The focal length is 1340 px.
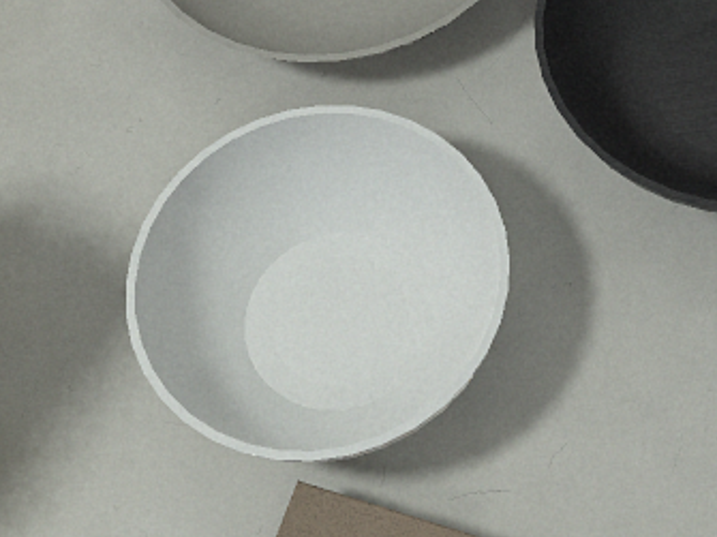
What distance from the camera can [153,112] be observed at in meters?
0.525

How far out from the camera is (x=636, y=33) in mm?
496

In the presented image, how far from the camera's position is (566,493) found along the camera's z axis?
0.437 m

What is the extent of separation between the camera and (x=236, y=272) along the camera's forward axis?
0.480 m
